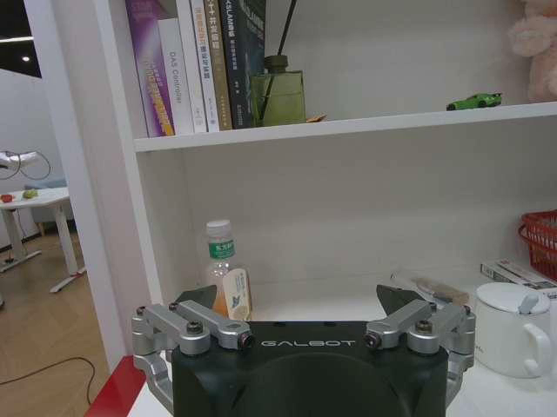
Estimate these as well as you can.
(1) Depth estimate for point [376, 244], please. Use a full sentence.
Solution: From the viewpoint of this photo, point [376, 244] is 77.3 cm away.
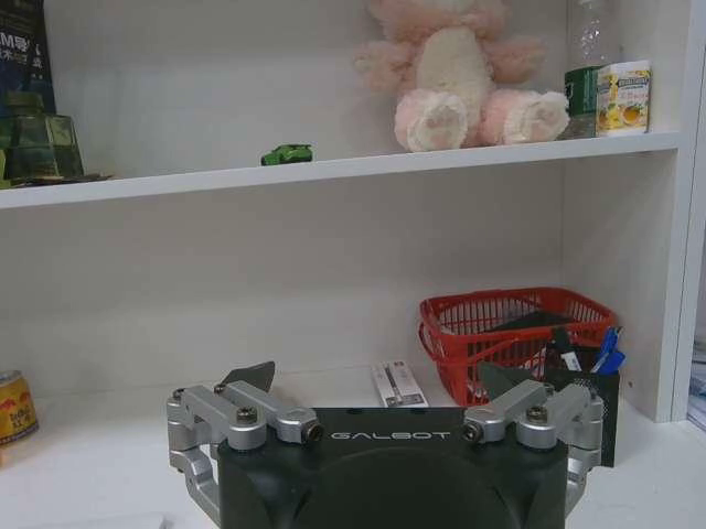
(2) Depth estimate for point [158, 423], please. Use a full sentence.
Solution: From the viewpoint of this photo, point [158, 423] is 62.9 cm away.
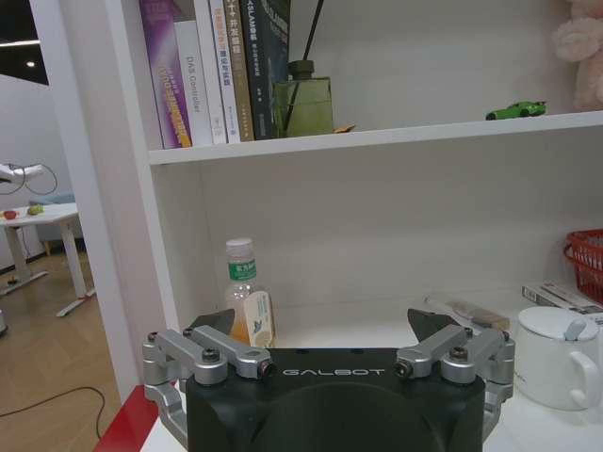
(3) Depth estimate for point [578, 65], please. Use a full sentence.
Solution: From the viewpoint of this photo, point [578, 65] is 67.8 cm away.
